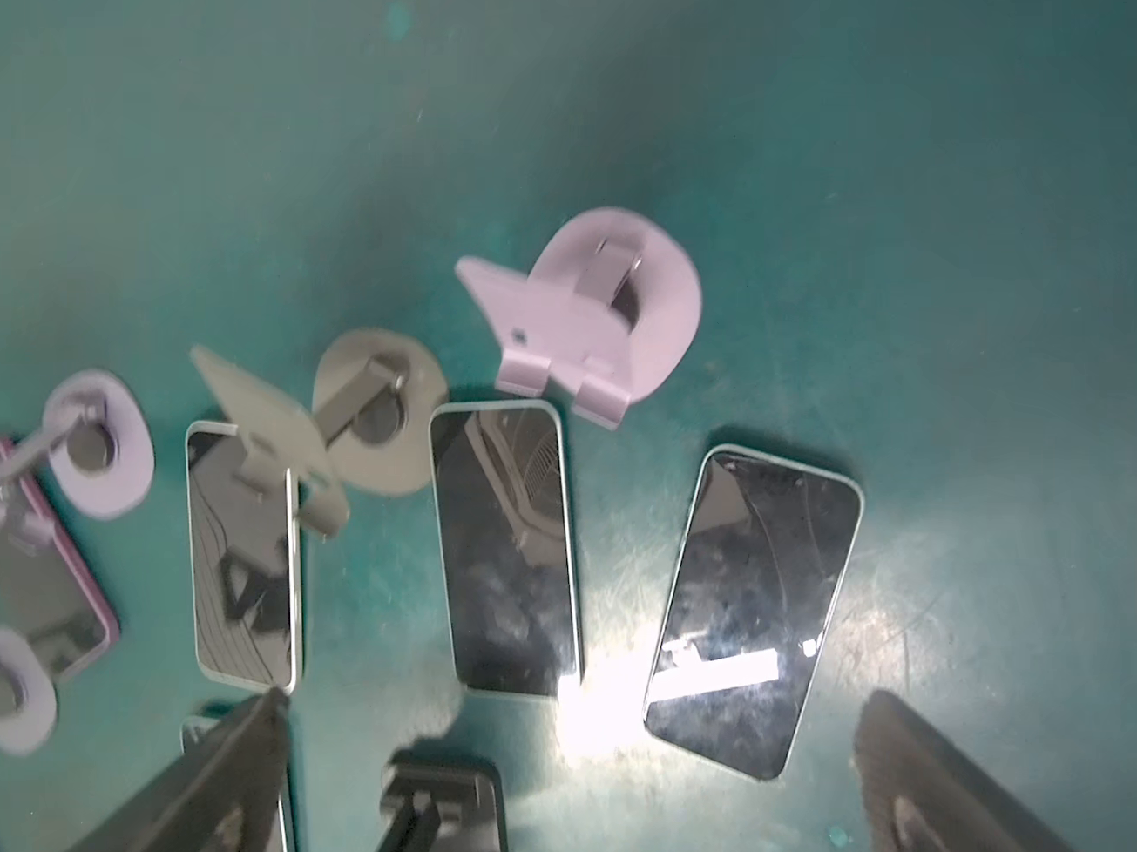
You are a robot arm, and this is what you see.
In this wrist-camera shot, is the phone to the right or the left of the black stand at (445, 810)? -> right
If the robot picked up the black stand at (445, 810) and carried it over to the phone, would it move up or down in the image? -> up
